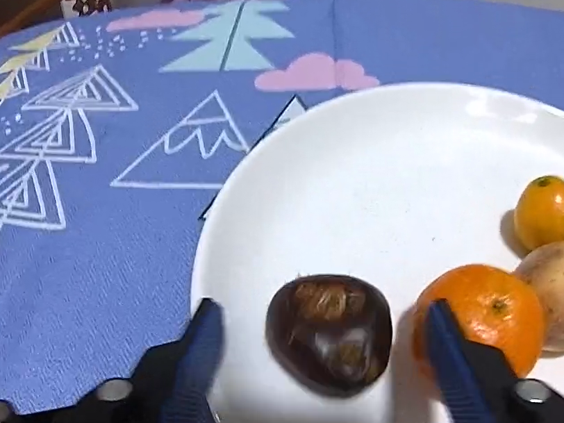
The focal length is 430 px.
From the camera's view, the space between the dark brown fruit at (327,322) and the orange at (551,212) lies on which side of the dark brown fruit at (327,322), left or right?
right
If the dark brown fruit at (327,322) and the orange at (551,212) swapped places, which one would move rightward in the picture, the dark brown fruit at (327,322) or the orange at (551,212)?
the dark brown fruit
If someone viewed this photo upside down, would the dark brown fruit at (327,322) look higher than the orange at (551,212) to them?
yes
